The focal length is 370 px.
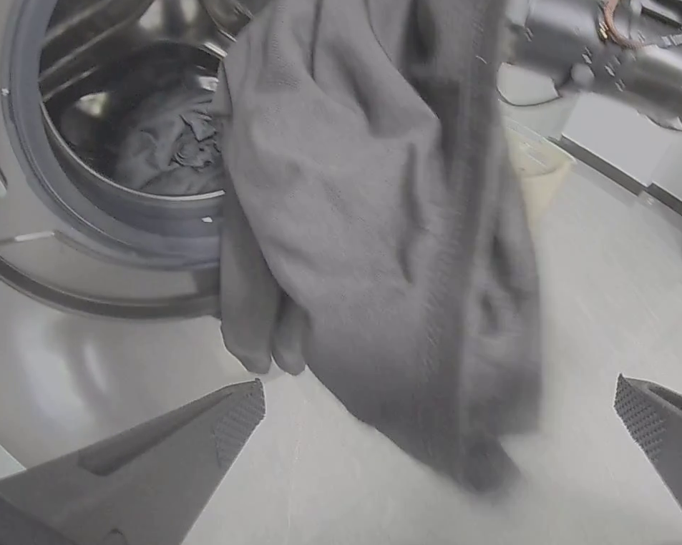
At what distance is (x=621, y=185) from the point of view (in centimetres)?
195.1

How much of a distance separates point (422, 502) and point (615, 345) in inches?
27.28

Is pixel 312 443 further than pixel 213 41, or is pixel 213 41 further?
pixel 312 443

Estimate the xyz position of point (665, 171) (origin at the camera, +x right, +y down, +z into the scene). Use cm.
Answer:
(211.5, -59.5, 177.7)

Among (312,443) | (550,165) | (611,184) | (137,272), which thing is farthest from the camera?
(611,184)

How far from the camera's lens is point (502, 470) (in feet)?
1.832

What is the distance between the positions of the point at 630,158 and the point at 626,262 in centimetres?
123.2

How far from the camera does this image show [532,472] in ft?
1.828

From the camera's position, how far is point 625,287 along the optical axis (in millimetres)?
1039

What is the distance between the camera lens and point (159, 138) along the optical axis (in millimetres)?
435

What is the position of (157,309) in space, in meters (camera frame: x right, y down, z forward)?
(-0.179, 0.040, 0.361)

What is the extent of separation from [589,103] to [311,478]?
8.339 ft

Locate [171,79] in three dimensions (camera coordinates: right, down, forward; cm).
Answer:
(-25.7, -26.2, 48.0)

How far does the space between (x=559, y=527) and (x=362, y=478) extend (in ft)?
1.085

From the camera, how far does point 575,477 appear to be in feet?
1.812

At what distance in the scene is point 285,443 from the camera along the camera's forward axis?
1.801 feet

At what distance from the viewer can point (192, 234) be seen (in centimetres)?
34.9

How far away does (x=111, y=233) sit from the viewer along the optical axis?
0.285 meters

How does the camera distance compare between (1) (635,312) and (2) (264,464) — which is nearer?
(2) (264,464)

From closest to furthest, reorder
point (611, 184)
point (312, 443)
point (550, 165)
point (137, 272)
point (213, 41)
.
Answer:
point (137, 272) < point (213, 41) < point (312, 443) < point (550, 165) < point (611, 184)

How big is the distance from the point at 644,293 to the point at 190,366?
1.352 meters

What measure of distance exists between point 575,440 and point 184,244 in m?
0.731

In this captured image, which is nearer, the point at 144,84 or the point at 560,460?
the point at 144,84
